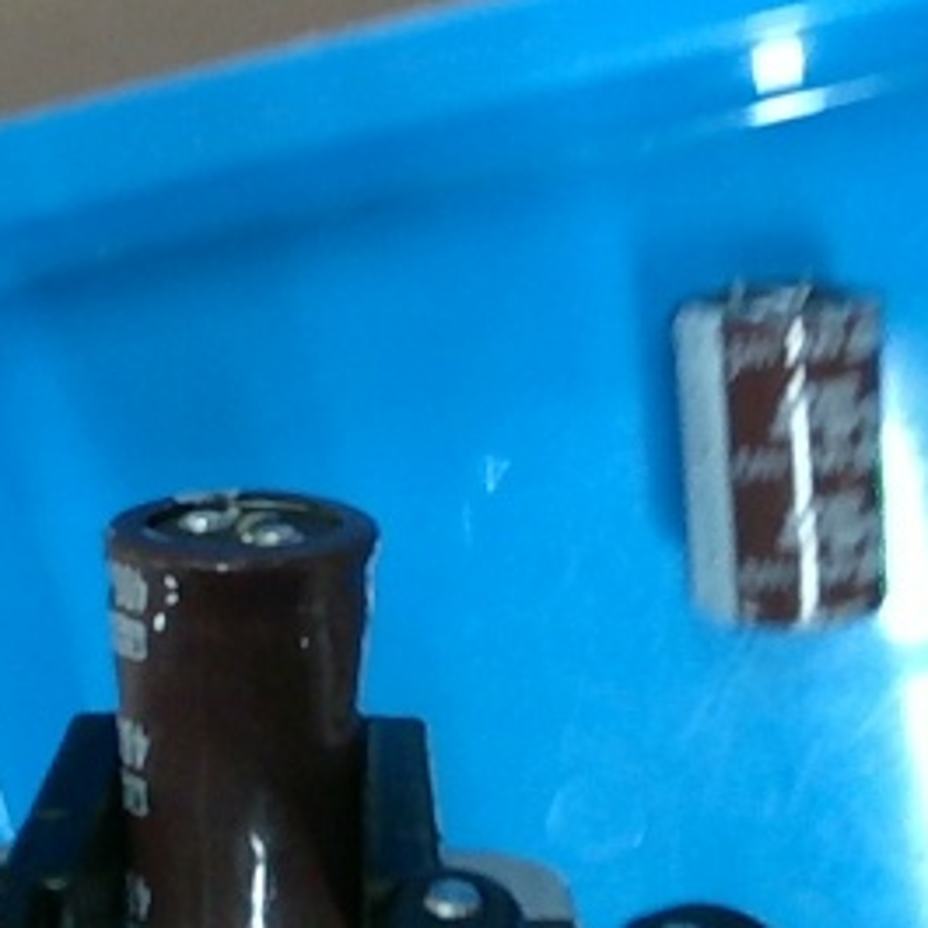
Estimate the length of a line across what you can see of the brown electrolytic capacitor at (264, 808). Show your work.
True size ≈ 2.4 cm
Edges: (127, 808), (358, 808)
Size in pixels = 358 − 127 = 231 px
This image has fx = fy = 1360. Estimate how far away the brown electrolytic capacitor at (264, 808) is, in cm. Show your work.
Distance from the camera = focal length × true size / size in pixels = 1360 × 2.4 / 231 = 14.1 cm
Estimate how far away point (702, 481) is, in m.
0.197
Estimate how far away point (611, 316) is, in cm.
21.7
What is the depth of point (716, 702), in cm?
22.6
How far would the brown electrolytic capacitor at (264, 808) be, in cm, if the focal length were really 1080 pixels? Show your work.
Distance from the camera = focal length × true size / size in pixels = 1080 × 2.4 / 231 = 11.2 cm
